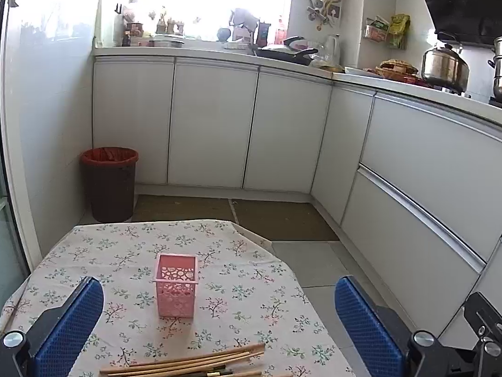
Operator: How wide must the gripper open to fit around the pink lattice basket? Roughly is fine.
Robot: Best guess: 7 centimeters.
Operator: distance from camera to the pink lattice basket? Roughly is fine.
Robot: It's 52 centimeters away.
